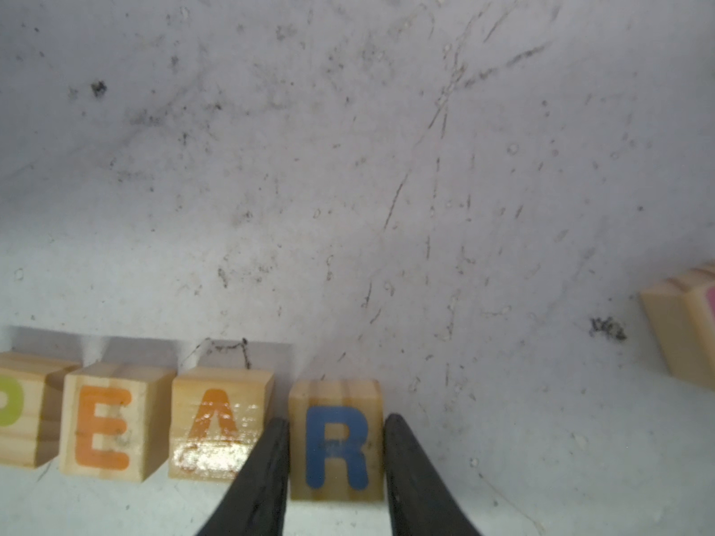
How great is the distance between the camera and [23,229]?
4.11 inches

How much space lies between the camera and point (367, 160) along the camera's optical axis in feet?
0.361

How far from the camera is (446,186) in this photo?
111mm

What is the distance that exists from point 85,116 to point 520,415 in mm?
191

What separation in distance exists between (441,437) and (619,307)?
7.5cm

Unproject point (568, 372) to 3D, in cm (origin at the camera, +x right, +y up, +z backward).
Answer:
(7.2, -3.4, -11.1)

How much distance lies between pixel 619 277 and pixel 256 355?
130 millimetres

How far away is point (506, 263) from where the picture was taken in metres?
0.111

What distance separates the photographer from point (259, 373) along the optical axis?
0.341 ft

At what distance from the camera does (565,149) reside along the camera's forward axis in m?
0.113

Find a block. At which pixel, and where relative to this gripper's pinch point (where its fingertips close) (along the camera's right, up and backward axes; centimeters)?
(217, 427), offset (-3.7, 0.2, 0.3)

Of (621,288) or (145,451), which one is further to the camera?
(621,288)

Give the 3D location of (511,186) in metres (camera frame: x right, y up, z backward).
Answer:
(0.054, 0.027, -0.112)

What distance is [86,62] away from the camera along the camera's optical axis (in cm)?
10.7

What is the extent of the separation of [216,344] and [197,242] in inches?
1.42

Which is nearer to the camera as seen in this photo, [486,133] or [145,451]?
[145,451]

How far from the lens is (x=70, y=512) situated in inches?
4.08
